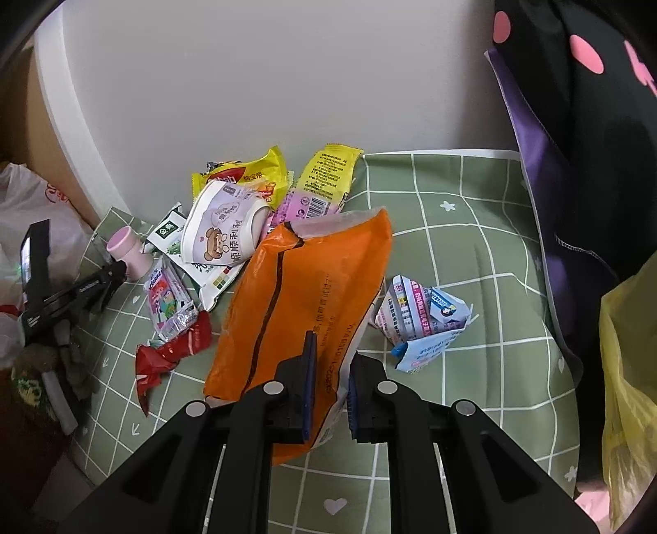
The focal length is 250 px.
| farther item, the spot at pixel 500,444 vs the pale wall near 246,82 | The pale wall near 246,82. |
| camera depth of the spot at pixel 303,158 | 243 mm. |
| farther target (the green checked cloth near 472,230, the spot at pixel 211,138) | The spot at pixel 211,138. |
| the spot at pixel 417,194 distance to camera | 199 mm. |
